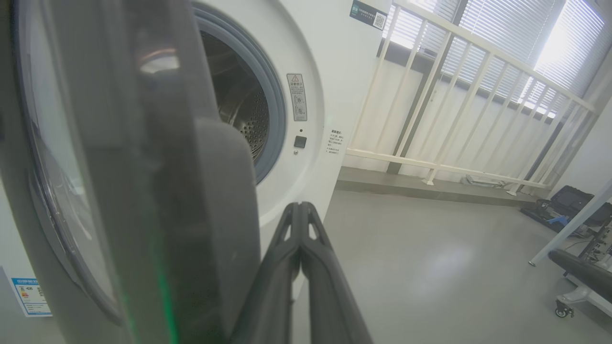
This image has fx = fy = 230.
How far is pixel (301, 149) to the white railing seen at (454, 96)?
150.6 centimeters
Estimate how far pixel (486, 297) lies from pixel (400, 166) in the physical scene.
102.5 centimeters
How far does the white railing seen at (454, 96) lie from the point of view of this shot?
150.5 centimeters
